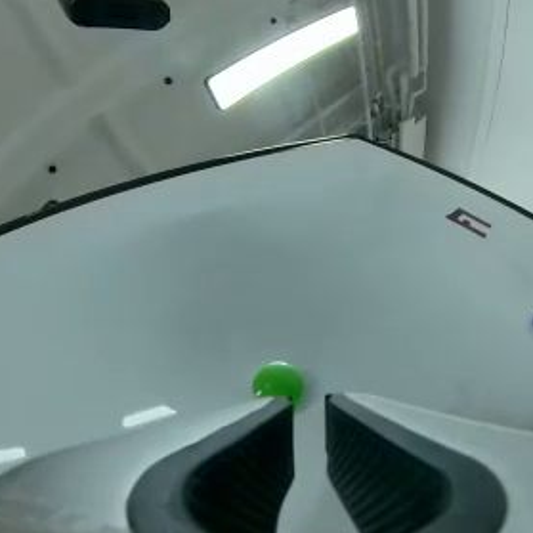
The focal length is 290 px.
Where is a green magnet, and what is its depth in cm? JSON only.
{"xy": [276, 383], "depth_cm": 16.7}
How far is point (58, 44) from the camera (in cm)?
132.7
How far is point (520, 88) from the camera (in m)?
2.35
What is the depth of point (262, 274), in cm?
24.9
